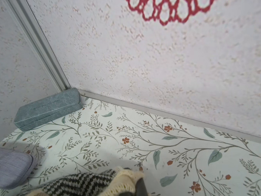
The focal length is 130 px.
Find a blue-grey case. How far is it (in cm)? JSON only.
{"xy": [47, 109], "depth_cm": 34.5}
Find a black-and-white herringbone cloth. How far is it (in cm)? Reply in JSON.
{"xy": [73, 188], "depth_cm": 18.7}
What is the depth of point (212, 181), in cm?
20.2
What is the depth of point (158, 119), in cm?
30.4
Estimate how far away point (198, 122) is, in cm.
27.9
